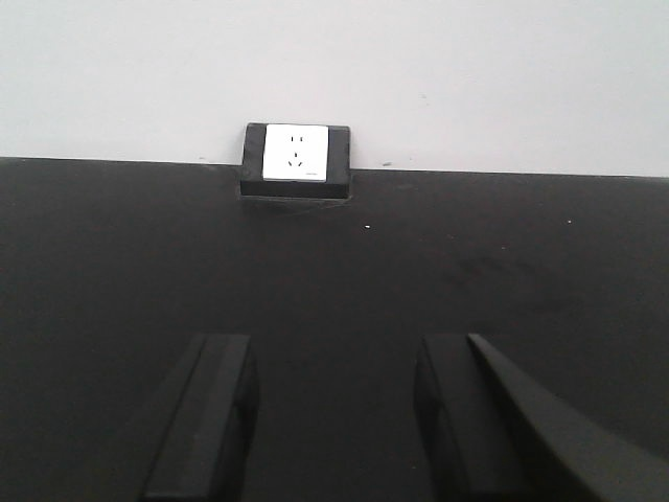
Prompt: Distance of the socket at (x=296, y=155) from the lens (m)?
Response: I'd say 0.696 m.

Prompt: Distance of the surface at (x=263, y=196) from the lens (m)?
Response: I'd say 0.693 m.

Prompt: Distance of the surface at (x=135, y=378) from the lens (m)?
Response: I'd say 0.446 m.

